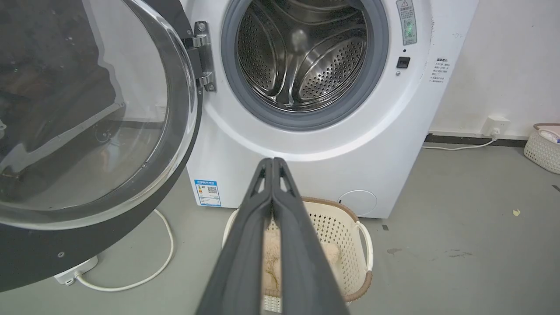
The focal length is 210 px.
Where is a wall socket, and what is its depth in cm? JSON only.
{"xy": [496, 121], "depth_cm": 96.5}
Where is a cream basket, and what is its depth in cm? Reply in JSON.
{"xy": [337, 225], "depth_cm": 55.7}
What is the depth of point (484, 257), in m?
0.578
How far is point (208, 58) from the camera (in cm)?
45.2
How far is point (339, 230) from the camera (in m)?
0.556
